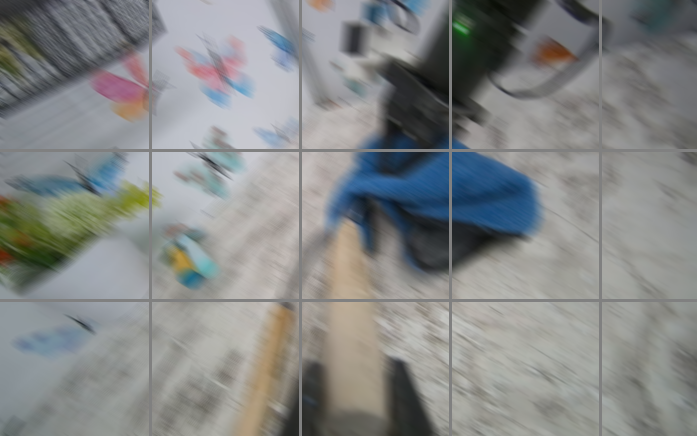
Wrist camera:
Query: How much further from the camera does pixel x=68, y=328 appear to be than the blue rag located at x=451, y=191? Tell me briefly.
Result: Pixel x=68, y=328 is 7.8 inches farther back.
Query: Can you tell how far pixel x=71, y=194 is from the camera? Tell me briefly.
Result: Approximately 12.6 inches.
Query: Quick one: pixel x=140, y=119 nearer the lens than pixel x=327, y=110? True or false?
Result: true
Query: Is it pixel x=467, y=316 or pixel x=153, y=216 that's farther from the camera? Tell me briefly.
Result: Probably pixel x=153, y=216.
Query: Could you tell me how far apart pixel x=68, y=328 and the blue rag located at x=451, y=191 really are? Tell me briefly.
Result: About 23.8 inches apart.
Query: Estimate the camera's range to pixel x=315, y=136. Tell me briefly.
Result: Estimated at 23.4 inches.
